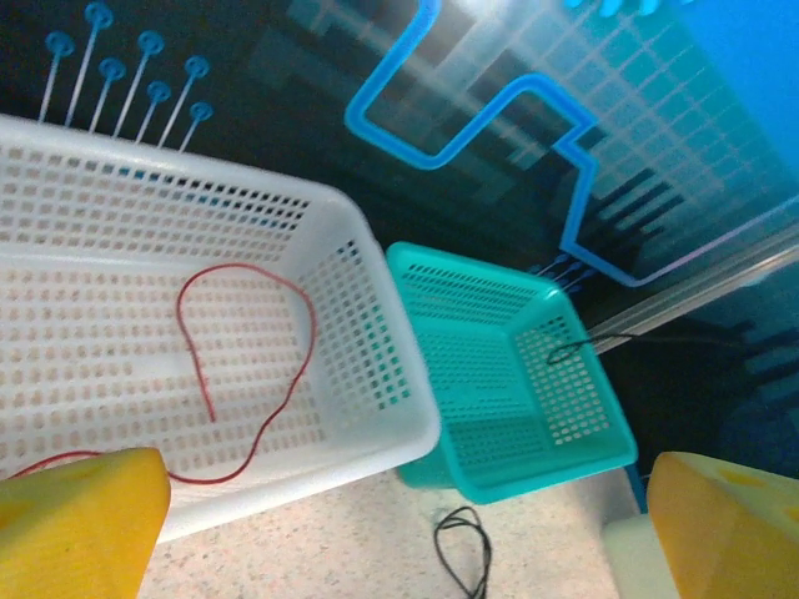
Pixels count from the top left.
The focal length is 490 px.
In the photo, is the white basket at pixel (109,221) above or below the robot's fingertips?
In the photo, the white basket at pixel (109,221) is above the robot's fingertips.
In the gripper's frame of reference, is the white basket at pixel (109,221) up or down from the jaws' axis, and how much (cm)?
It's 4.3 centimetres down in the gripper's frame.
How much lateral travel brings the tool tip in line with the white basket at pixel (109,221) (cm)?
Best guess: 23.1 centimetres left.
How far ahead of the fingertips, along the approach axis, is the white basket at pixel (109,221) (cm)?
28.8 centimetres or so.
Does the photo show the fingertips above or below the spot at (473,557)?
The fingertips appear above the spot at (473,557) in the photo.
